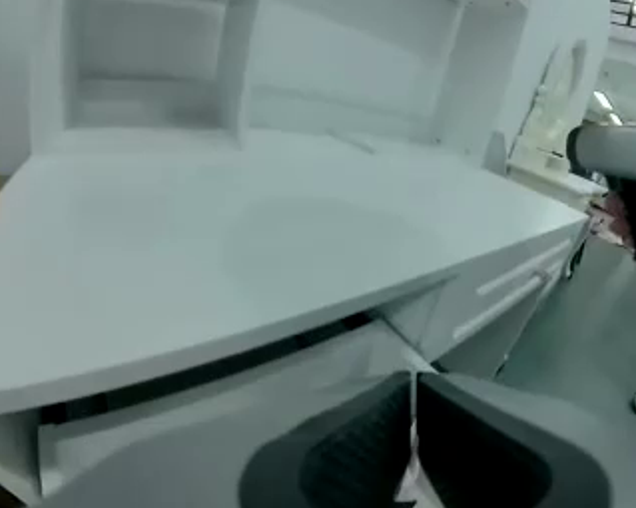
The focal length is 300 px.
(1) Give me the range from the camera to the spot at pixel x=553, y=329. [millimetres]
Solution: Depth: 1156 millimetres.
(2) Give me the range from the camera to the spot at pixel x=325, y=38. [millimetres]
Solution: Depth: 623 millimetres.
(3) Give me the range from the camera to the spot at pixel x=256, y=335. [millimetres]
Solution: Depth: 164 millimetres.
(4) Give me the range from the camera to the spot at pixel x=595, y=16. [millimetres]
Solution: Depth: 1010 millimetres.
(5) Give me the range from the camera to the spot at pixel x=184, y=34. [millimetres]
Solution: Depth: 501 millimetres.
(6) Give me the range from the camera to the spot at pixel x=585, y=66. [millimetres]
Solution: Depth: 1143 millimetres.
